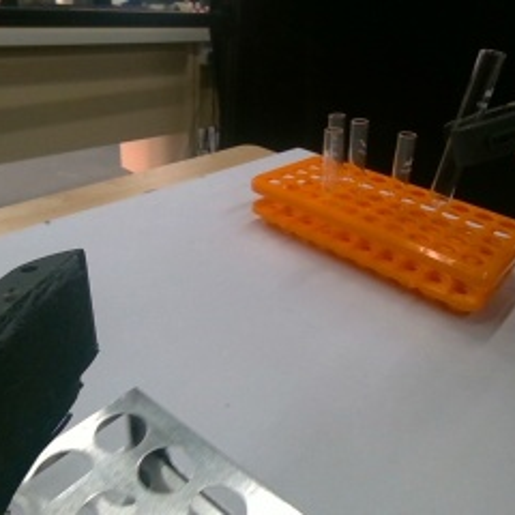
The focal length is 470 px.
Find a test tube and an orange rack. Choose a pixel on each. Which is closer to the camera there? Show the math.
Test tube: at (488, 63), depth ~ 27.5 cm
Orange rack: at (445, 247), depth ~ 37.5 cm
Compare the depths: 27.5 < 37.5
Answer: test tube
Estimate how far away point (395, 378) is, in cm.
30.7
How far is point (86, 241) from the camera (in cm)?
42.8
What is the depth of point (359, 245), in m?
0.419
